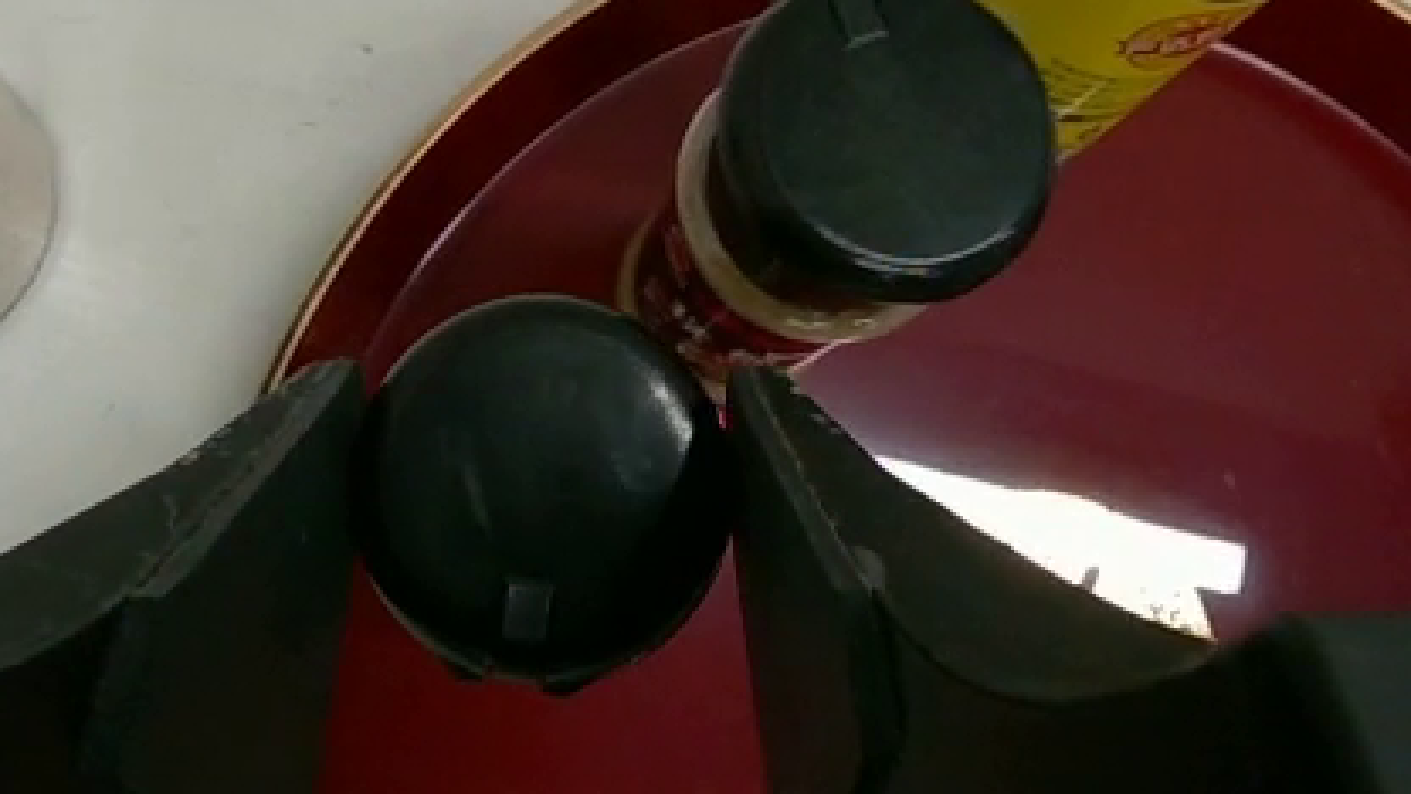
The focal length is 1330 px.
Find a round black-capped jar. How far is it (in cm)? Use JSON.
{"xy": [870, 154], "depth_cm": 15.2}
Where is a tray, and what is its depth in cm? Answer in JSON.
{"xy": [1338, 341], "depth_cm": 26.7}
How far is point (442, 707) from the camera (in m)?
0.233
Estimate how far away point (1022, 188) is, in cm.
15.4
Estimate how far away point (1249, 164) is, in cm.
27.5
